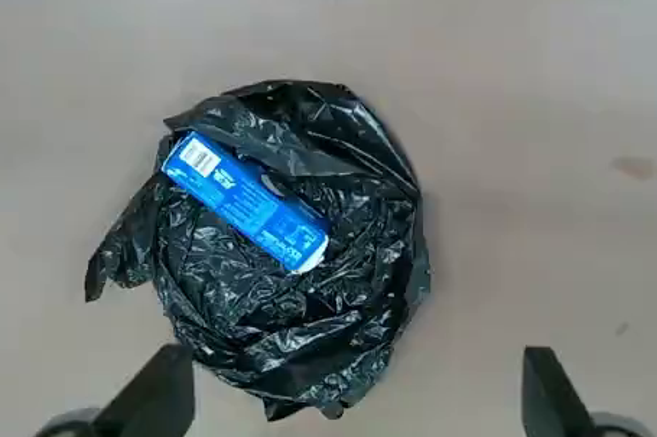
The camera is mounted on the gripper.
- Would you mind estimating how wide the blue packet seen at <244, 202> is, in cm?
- 5.7 cm
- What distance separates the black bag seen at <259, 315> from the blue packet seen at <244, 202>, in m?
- 0.162 m
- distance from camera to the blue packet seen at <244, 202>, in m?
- 0.574 m
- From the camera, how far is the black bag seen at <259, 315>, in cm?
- 66.0 cm
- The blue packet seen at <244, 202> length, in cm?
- 18.8 cm
